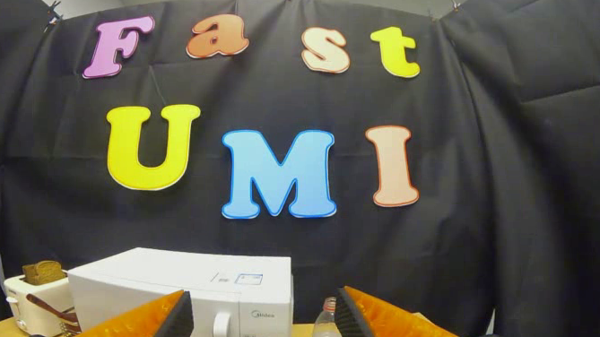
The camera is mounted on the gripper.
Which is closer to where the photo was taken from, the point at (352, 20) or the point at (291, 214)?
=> the point at (291, 214)
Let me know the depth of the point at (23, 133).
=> 765mm
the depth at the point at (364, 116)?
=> 993mm
